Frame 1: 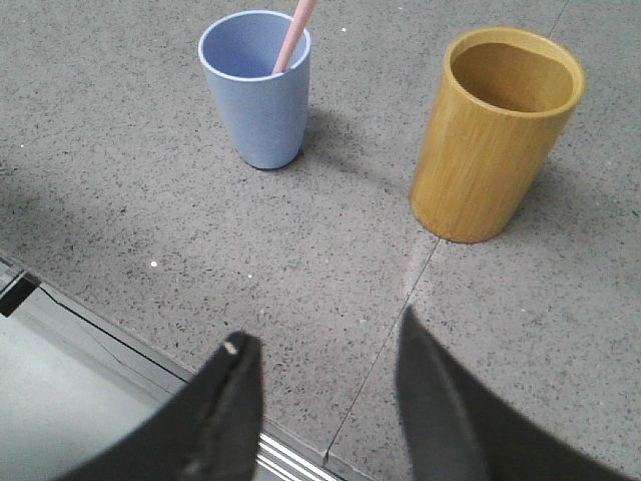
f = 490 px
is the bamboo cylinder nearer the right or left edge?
right
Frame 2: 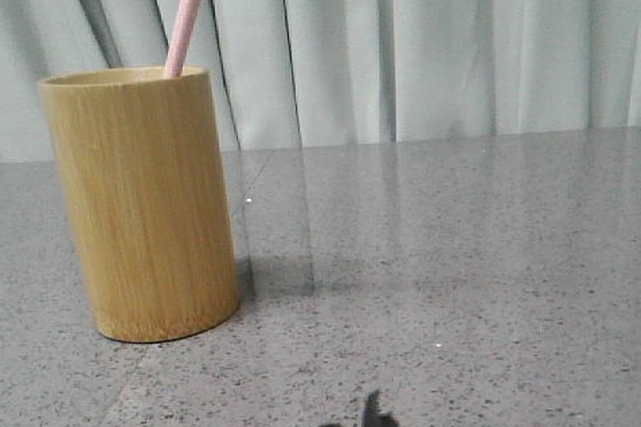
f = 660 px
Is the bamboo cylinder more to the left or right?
left
